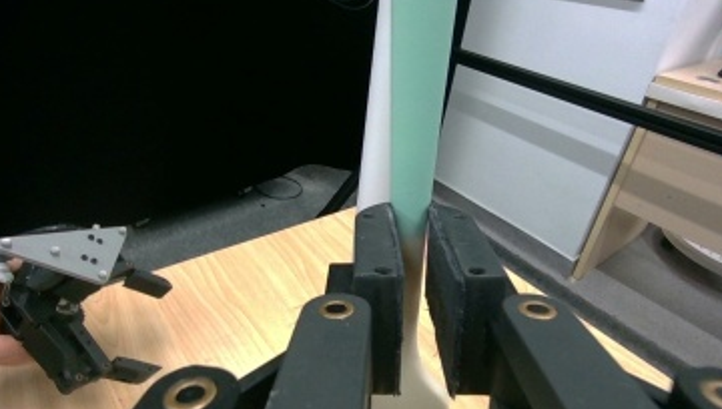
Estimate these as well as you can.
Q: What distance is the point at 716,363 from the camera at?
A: about 4.1 feet
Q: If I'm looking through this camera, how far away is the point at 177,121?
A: about 4.9 feet
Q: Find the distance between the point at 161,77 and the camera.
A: about 4.5 feet
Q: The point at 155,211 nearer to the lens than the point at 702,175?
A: no
